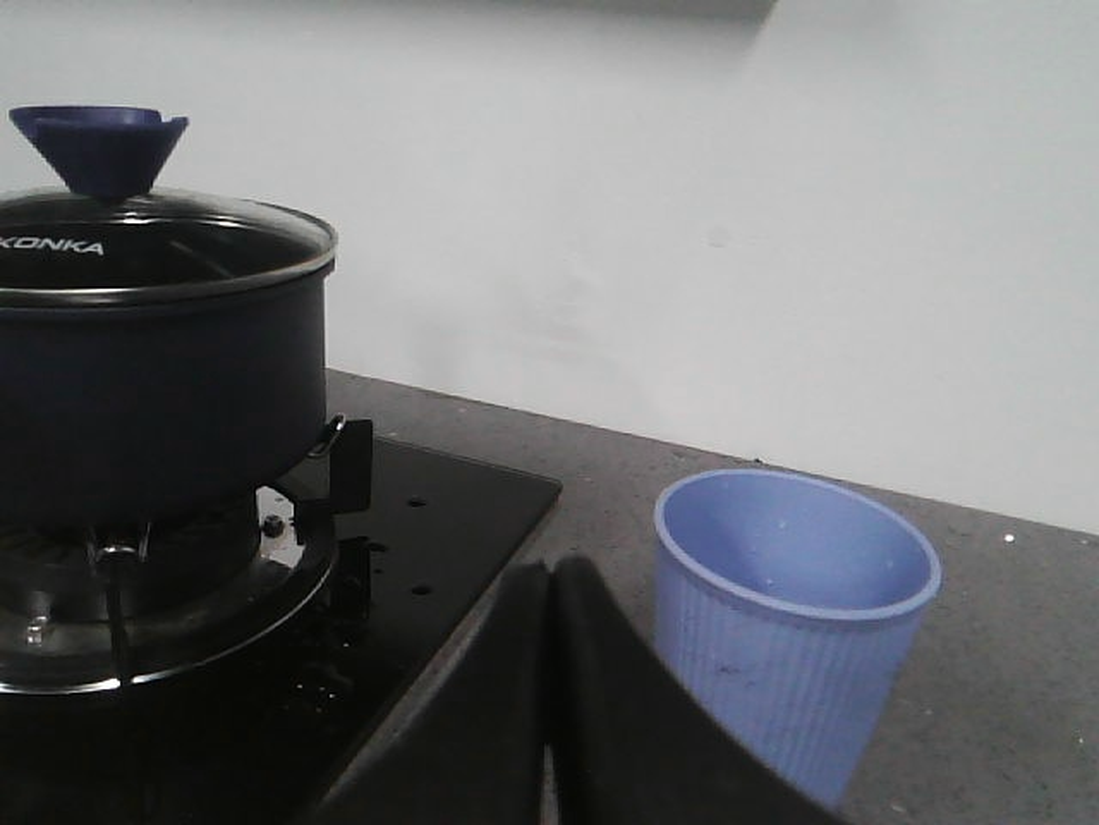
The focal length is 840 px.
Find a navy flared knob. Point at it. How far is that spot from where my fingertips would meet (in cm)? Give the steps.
Where the fingertips would meet: at (561, 623), depth ≈ 11.7 cm
Navy flared knob: at (109, 153), depth ≈ 31.4 cm
Forward = object depth - fingertip depth = 31.4 - 11.7 = 19.7 cm
Right of the fingertips ≈ -16.6 cm
Down from the fingertips ≈ -12.1 cm
Distance = √(forward² + right² + down²) = √(19.7² + (-16.6)² + (-12.1)²) = 28.5 cm
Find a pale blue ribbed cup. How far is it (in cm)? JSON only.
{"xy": [795, 585], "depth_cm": 29.1}
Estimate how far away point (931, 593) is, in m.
0.23
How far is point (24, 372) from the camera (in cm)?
26.9
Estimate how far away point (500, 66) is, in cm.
53.0
